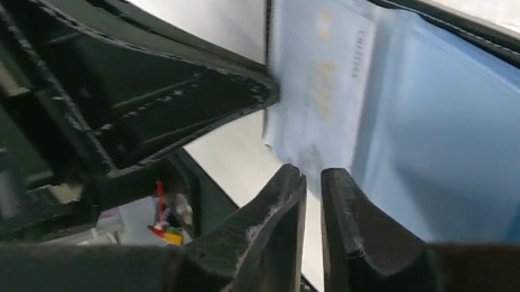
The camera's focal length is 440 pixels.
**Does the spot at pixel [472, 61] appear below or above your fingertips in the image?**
above

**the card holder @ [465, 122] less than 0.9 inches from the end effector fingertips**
no

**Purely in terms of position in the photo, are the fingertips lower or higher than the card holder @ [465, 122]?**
lower

